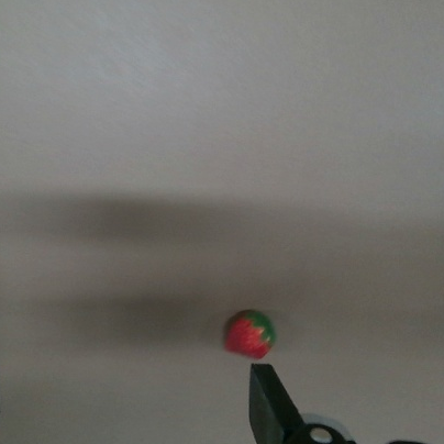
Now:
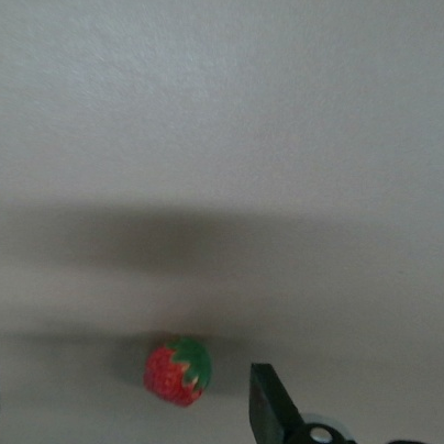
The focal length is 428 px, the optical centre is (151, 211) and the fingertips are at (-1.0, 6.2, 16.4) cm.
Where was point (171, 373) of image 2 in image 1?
[251, 335]
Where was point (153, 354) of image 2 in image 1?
[235, 323]
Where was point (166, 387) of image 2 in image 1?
[248, 346]
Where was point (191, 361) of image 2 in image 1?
[264, 326]
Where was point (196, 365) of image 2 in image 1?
[267, 329]
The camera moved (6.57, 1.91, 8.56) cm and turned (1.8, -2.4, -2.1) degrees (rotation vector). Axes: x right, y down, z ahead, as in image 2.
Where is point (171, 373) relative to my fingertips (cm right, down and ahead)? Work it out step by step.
In image 1: (251, 335)
Lens distortion: small
Without the rotation = (251, 335) rotated by (-1.8, 2.4, 2.1) degrees = (266, 355)
Shift in x = 266 - 171 = 95 px
Pixels from centre = 266 - 151 = 115 px
Depth = (focal length × move right - pixels from centre × move ahead) / shift = (428 × 6.57 - 115 × 8.56) / 95 = (2811.96 - 984.4) / 95 = 1827.56 / 95 = 19.2 cm
Right of the camera = (x - centre x) × depth / focal length = (171 - 151) × 19.2 / 428 = 0.9 cm
Down from the camera = (y - centre y) × depth / focal length = (373 - 211) × 19.2 / 428 = 7.3 cm
From the fingertips = (right, down, depth) - fingertips = (0.9, 7.3, 19.2) - (-1.0, 6.2, 16.4) = (1.9, 1.1, 2.8) cm
Between the fingers? no
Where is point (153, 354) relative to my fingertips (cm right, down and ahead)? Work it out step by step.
In image 1: (235, 323)
Lens distortion: small
Without the rotation = (235, 323) rotated by (-1.8, 2.4, 2.1) degrees = (250, 342)
Shift in x = 250 - 153 = 97 px
Pixels from centre = 250 - 151 = 99 px
Depth = (focal length × move right - pixels from centre × move ahead) / shift = (428 × 6.57 - 99 × 8.56) / 97 = (2811.96 - 847.44) / 97 = 1964.52 / 97 = 20.3 cm
Right of the camera = (x - centre x) × depth / focal length = (153 - 151) × 20.3 / 428 = 0.1 cm
Down from the camera = (y - centre y) × depth / focal length = (354 - 211) × 20.3 / 428 = 6.8 cm
From the fingertips = (right, down, depth) - fingertips = (0.1, 6.8, 20.3) - (-1.0, 6.2, 16.4) = (1.1, 0.6, 3.9) cm
Between the fingers? no
